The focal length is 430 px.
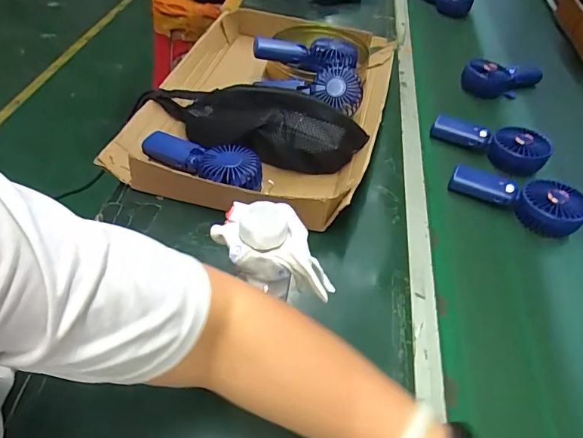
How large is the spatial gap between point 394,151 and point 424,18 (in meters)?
0.714

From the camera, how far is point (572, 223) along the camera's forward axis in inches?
23.49

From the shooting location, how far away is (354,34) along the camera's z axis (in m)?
0.810

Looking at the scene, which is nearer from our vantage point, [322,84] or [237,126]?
[237,126]

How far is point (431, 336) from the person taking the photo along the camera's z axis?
0.486 m

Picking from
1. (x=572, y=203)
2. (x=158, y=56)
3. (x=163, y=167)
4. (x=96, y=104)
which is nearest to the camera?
(x=163, y=167)

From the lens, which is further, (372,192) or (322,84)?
(322,84)

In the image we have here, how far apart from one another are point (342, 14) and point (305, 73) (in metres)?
0.413

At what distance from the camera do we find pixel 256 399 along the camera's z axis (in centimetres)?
32.4

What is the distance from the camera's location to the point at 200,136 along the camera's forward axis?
2.164 ft

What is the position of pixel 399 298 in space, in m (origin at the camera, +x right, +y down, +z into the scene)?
(0.125, 0.093, 0.503)

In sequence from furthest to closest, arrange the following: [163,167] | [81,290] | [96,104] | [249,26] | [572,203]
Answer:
[96,104], [249,26], [572,203], [163,167], [81,290]

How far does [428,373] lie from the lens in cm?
46.0

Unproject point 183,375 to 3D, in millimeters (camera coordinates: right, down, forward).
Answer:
(-83, 121, 322)

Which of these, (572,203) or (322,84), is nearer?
(572,203)

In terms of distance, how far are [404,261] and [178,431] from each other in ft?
1.074

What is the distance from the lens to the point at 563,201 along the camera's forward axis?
614 millimetres

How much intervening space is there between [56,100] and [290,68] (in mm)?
1467

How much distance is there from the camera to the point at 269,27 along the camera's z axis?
2.793 ft

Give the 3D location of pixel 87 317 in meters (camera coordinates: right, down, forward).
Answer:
(-0.118, 0.057, 0.241)

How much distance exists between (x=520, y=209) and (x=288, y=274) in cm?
42.3

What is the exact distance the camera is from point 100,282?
24.4 cm

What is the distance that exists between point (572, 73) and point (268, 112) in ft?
2.436
